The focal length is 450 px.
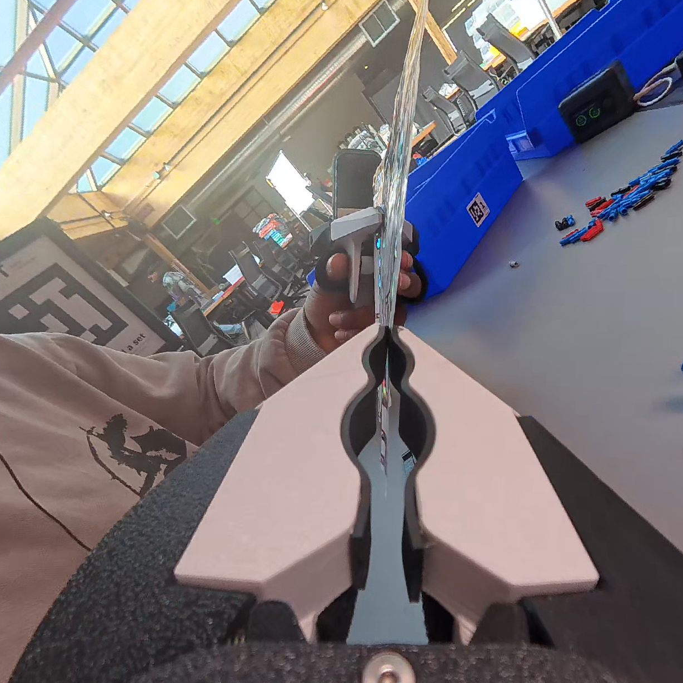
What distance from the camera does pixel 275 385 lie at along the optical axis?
46.0 centimetres

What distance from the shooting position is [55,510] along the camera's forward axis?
33.1cm

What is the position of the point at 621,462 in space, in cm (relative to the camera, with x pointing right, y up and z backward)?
(12.4, -5.4, -17.9)

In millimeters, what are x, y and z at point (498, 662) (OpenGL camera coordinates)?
(18, -37, -47)

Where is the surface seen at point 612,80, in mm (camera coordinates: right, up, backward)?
(324, 303, -515)

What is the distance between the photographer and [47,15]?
5.06 metres

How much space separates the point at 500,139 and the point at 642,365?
0.50 meters

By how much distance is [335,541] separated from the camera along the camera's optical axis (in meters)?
0.07

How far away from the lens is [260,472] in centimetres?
8.2

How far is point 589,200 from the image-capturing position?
411mm

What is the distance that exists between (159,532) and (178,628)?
0.02m

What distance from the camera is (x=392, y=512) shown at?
26.9 centimetres

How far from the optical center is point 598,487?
0.237 feet

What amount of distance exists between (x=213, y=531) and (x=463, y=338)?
344mm

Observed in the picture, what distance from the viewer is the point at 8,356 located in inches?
16.91
